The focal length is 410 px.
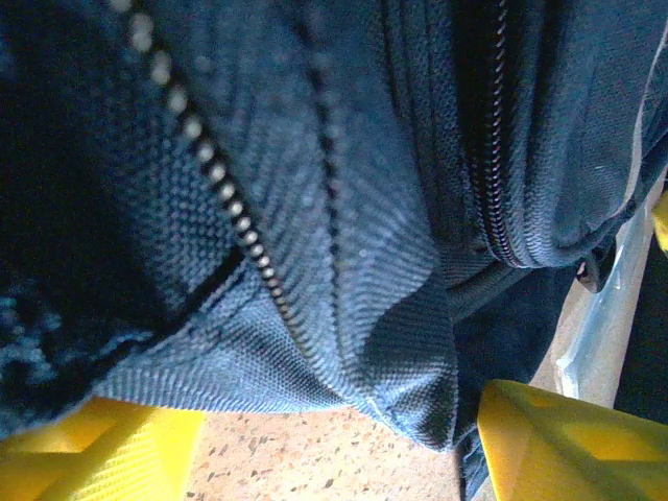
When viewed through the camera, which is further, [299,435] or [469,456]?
[469,456]

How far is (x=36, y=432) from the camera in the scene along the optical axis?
0.065 metres

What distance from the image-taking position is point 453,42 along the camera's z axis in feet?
0.229

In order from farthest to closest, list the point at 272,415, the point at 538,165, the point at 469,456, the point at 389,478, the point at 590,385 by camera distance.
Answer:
the point at 590,385
the point at 469,456
the point at 389,478
the point at 272,415
the point at 538,165

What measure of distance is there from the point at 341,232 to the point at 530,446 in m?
0.050

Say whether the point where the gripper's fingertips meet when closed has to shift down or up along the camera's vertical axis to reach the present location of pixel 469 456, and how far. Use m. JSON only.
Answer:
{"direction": "down", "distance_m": 0.074}

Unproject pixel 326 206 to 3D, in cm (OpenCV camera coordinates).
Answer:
(-0.1, -0.7, 6.2)

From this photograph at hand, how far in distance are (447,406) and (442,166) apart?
5.2 centimetres

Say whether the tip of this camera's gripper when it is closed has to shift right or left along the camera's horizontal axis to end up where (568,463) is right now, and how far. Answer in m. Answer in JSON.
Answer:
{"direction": "right", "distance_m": 0.033}

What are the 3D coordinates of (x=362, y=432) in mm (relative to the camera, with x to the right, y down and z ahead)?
(10, 66, 146)

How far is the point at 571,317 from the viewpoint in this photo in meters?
0.308

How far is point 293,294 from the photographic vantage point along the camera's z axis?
6.6 centimetres

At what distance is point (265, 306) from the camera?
0.068m

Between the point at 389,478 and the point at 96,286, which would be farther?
the point at 389,478

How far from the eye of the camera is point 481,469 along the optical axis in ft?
0.731

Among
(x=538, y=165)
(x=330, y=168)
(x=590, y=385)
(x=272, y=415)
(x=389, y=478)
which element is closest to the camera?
(x=330, y=168)

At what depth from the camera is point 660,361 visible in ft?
1.786

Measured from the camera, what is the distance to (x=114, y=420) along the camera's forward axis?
0.070 meters

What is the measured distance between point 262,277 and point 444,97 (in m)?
0.047

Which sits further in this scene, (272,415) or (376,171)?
(272,415)

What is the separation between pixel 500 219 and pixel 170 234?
0.213ft

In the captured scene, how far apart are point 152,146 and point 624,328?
0.593 m

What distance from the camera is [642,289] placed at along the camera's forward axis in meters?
0.552

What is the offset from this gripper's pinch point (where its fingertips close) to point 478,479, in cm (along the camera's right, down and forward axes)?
(8.1, 9.6, 13.5)

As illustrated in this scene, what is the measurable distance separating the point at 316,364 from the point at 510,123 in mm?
57

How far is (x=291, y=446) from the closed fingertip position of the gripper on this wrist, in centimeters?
4.0

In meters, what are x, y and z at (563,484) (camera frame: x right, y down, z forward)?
(0.034, 0.035, 0.060)
